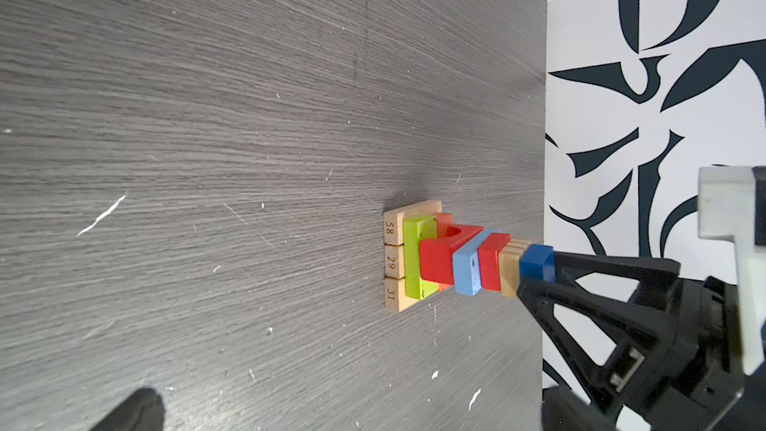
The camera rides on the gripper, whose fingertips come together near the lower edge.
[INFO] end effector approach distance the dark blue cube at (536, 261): 14.7 cm
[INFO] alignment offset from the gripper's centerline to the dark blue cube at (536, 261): Right: 12.7 cm, down: 6.8 cm
